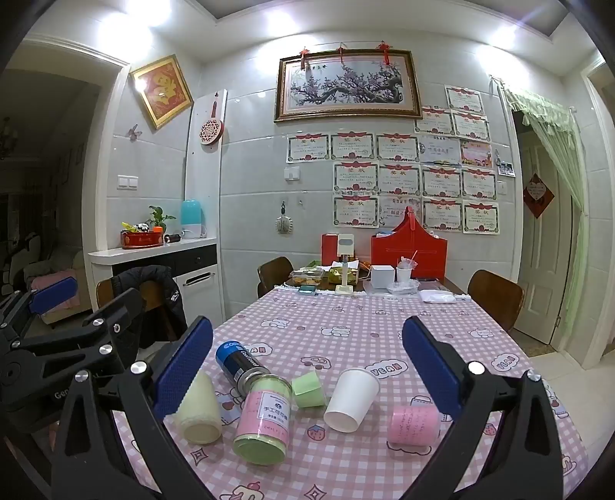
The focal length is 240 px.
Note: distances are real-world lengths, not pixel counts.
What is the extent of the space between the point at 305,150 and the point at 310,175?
0.169 metres

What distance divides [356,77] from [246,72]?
0.871m

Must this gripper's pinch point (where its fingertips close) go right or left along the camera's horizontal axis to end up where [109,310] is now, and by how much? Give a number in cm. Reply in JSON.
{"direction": "left", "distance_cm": 11.4}

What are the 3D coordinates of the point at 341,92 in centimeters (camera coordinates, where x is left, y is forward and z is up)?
(-22.3, 129.1, 103.3)

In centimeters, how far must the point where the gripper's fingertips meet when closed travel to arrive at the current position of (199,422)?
24.0

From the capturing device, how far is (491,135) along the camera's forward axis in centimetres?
106.6

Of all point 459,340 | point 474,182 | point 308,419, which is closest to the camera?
point 308,419

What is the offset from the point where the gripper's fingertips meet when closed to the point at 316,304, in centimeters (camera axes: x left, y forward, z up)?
(-3.0, 68.5, -15.0)

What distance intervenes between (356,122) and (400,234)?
75.2 centimetres

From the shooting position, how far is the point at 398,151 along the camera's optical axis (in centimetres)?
127.0

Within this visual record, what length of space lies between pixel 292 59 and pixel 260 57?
309mm

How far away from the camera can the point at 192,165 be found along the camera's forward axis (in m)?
1.626

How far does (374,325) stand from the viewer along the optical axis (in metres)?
0.642

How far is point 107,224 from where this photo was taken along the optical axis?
3.313 feet

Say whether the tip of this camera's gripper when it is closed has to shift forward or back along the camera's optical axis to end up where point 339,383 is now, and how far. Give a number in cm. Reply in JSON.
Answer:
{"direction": "forward", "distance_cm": 19.3}

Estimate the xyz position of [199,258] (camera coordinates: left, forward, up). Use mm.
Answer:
(718, 1477, -50)

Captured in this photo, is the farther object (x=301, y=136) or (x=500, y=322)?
(x=301, y=136)

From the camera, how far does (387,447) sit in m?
0.230

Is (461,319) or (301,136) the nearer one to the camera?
(461,319)

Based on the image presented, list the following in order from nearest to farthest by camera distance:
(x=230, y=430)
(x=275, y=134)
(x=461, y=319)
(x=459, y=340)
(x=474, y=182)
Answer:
(x=230, y=430)
(x=459, y=340)
(x=461, y=319)
(x=474, y=182)
(x=275, y=134)

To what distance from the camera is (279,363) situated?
46.0 cm

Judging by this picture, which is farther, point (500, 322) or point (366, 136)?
point (366, 136)

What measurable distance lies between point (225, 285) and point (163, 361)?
175.0cm

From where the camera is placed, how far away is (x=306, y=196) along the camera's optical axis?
1.459 m

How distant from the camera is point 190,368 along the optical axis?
8.3 centimetres

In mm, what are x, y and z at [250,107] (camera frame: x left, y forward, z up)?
(420, 1480, 1056)

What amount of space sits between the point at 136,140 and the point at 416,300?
1810mm
